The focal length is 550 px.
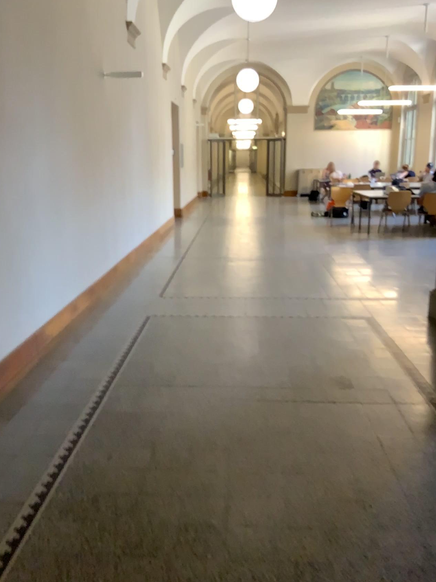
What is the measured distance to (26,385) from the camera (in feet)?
12.2

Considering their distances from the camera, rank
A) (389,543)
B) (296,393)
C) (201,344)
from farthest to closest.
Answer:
(201,344)
(296,393)
(389,543)

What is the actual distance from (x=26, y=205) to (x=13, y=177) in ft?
0.93

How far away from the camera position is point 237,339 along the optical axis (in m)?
4.65

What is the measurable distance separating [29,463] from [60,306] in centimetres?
219

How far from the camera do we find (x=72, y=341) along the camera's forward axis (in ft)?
15.1

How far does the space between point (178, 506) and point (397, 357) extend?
2.39 meters

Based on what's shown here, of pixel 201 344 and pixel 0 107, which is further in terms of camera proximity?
pixel 201 344

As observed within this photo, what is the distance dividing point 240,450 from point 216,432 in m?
0.23

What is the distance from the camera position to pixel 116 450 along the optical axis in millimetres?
2909

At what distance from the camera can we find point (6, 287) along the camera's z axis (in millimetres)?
3590

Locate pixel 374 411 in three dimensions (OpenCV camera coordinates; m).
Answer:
(0.94, 0.72, 3.36)

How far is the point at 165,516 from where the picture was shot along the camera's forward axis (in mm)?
2379

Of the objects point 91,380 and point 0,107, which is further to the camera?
point 91,380

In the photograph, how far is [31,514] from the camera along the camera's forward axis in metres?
2.37

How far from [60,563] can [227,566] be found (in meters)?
0.63

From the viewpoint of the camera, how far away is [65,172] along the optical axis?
4.77 meters

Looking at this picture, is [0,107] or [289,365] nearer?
[0,107]

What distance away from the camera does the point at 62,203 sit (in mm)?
4716

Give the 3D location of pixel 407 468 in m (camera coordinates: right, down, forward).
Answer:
(0.93, 0.87, 2.76)

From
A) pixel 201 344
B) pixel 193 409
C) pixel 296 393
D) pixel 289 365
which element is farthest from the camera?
pixel 201 344

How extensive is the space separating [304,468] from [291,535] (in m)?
0.52

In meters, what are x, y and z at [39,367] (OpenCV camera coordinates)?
(-1.31, 0.56, 4.05)
